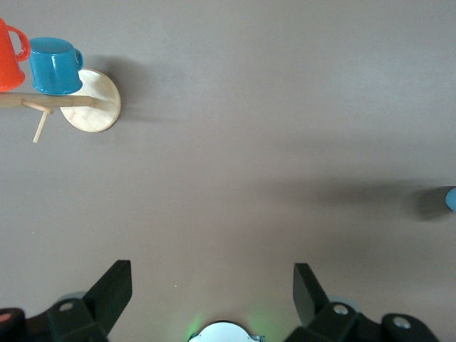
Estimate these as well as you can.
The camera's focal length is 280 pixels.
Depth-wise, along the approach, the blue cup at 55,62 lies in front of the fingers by 28.5 cm.
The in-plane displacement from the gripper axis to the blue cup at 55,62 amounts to 26.4 cm left and 21.4 cm up.
